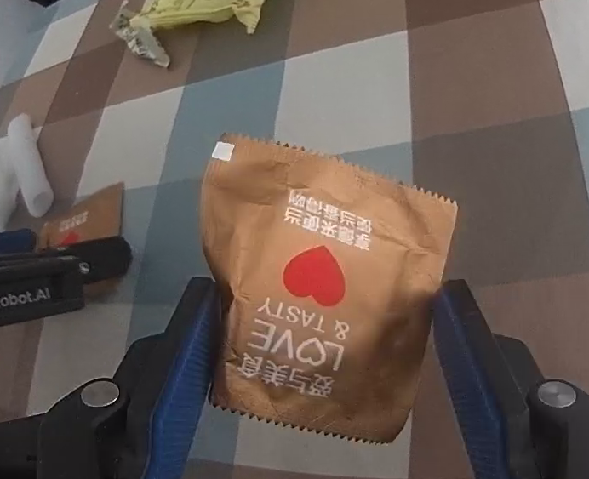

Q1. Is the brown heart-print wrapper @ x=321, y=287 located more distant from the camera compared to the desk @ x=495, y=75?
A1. no

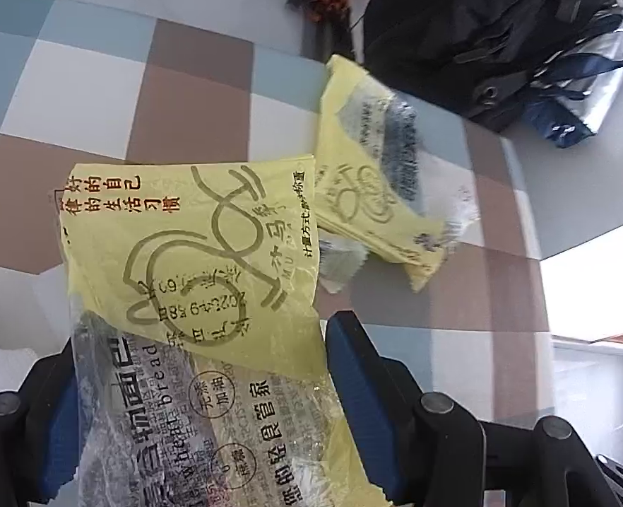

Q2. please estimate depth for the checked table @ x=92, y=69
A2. 19 centimeters

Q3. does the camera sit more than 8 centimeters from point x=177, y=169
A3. yes

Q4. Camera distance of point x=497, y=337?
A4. 30 centimeters

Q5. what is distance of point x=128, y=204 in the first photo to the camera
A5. 26 centimeters

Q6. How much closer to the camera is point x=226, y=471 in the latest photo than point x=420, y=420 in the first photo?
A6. 6 centimeters

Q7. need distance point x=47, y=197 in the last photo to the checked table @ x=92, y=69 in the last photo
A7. 8 centimeters

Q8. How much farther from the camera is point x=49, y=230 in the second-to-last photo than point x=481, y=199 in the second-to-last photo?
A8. 10 centimeters

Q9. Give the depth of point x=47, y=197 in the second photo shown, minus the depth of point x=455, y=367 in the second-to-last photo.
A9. 7 centimeters

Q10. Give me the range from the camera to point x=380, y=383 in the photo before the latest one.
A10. 11 centimeters

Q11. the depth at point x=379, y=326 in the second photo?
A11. 24 centimeters

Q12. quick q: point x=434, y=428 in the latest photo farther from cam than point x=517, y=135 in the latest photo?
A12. no

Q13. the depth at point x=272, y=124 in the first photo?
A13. 24 centimeters

